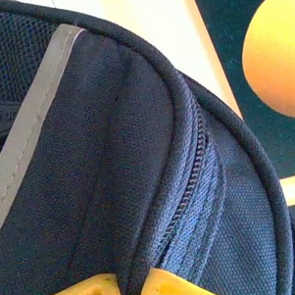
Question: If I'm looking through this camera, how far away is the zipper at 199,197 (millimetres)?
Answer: 105 millimetres.

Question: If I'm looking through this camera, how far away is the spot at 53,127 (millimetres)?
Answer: 123 millimetres.

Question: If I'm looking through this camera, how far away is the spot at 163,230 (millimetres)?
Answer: 92 millimetres.

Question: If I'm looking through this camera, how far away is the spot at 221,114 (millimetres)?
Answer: 130 millimetres.

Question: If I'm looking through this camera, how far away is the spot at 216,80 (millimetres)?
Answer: 567 millimetres.

